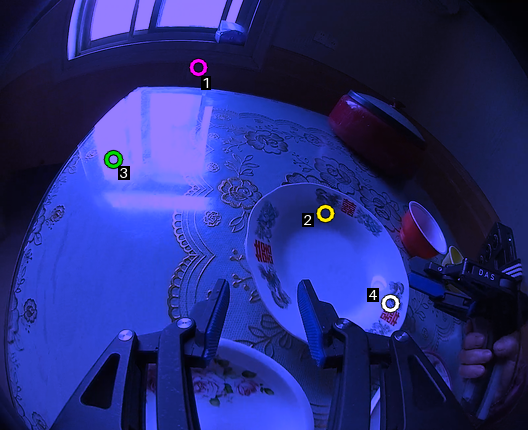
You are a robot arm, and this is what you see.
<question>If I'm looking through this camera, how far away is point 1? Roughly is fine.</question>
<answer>It's about 796 mm away.</answer>
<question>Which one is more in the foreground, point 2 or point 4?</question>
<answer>Point 4, by the look of it.</answer>
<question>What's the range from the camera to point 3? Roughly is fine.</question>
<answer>222 mm, roughly.</answer>
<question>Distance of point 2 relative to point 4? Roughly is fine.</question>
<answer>Approximately 131 mm.</answer>
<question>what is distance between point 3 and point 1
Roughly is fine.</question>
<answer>Around 975 mm.</answer>
